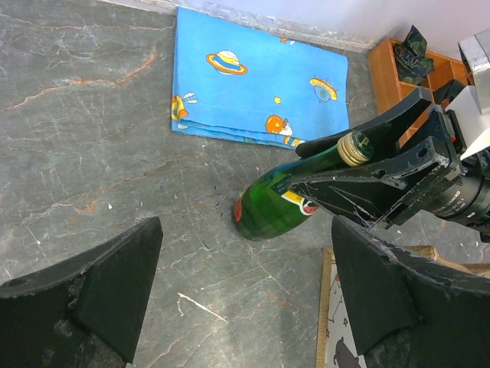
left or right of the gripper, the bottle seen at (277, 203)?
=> From the hand's current position, the bottle seen at (277, 203) is to the right.
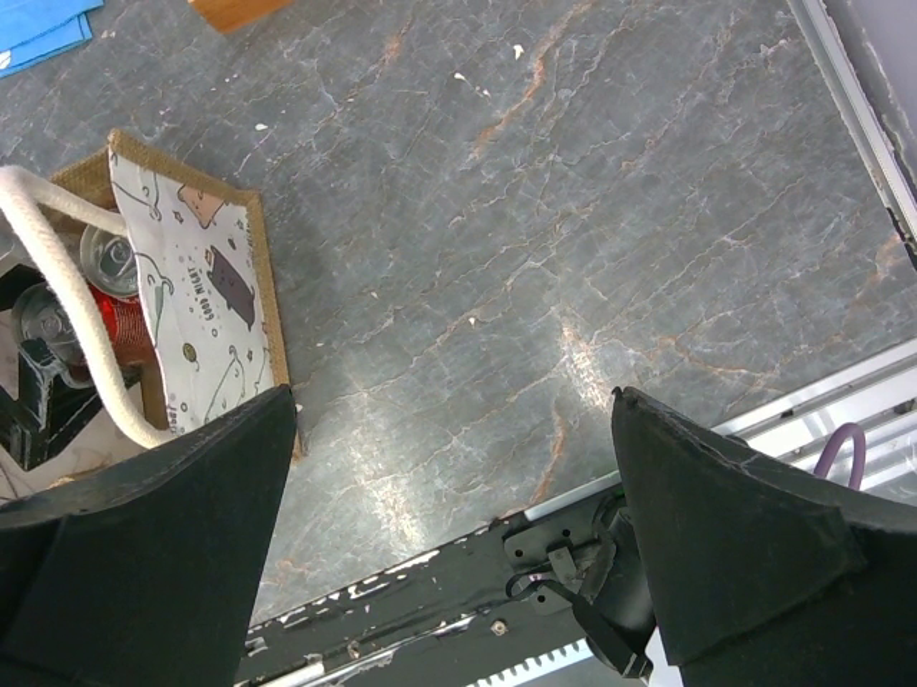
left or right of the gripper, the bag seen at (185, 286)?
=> From the hand's current position, the bag seen at (185, 286) is to the left.
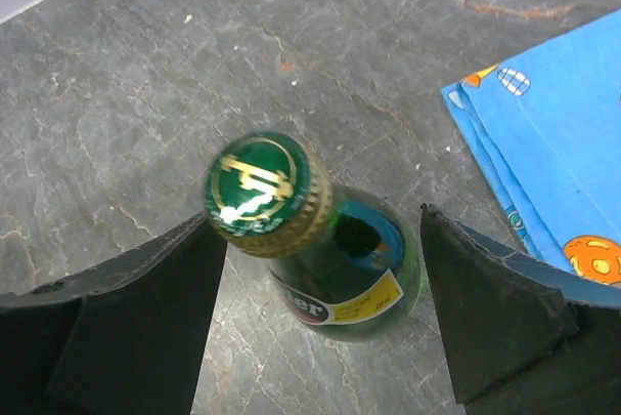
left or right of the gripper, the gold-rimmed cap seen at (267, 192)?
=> From the hand's current position, the gold-rimmed cap seen at (267, 192) is to the left.
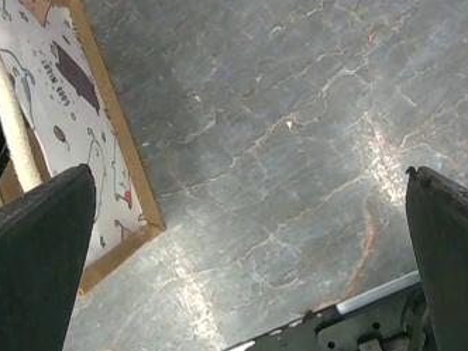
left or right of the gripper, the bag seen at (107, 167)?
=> From the hand's current position, the bag seen at (107, 167) is to the left.
